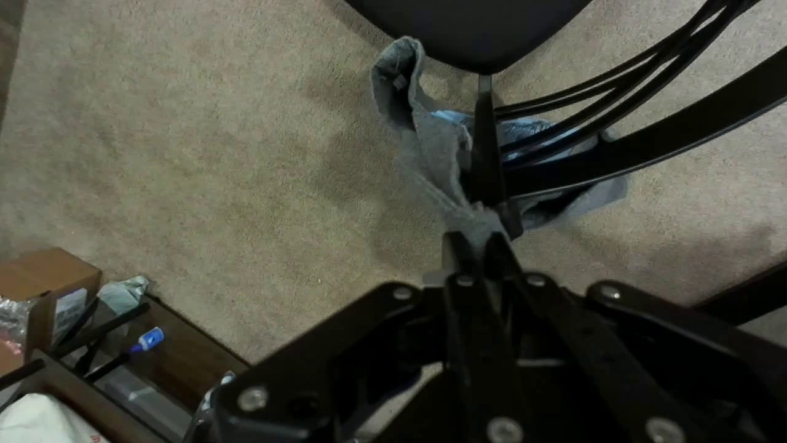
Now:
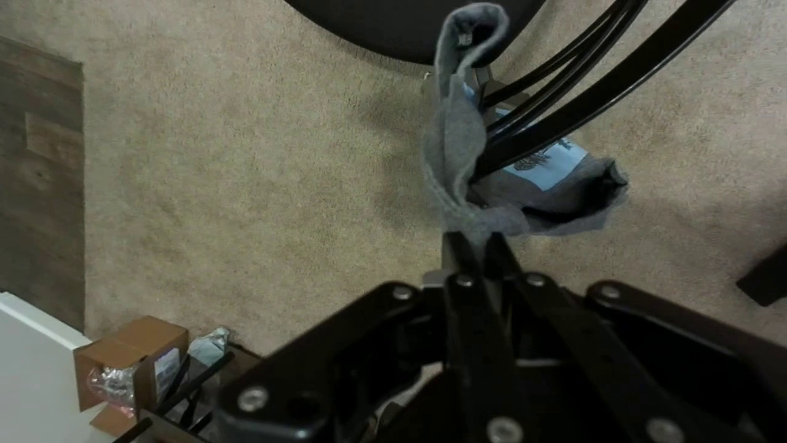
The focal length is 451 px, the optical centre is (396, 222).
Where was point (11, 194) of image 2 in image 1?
out of view
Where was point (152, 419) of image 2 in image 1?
[45, 362]
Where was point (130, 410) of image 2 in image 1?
[18, 346]
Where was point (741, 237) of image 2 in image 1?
[668, 287]
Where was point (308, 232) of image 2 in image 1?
[259, 195]
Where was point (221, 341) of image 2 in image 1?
[138, 290]
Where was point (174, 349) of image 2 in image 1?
[82, 290]
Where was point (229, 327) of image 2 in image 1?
[149, 277]
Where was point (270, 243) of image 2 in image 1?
[215, 198]
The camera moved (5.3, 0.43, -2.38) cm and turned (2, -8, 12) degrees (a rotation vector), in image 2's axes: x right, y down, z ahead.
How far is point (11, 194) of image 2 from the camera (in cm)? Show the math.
Same point in image 1: out of view, so can't triangulate
Depth by eye ≈ 185.7 cm
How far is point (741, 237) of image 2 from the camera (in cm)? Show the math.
Same point in image 1: (668, 287)
Lens distortion: small
Without the rotation = (668, 287) rotated by (-2, 8, -12) degrees = (774, 239)
Parallax in x = 774 - 741 = 33 px
Pixels from centre = 774 - 396 = 378 px
Depth = (focal length * move right - pixels from centre * move ahead) / parallax = (451 * 5.3 - 378 * (-2.38)) / 33 = (2390.3 - (-899.64)) / 33 = 3289.94 / 33 = 99.7 cm
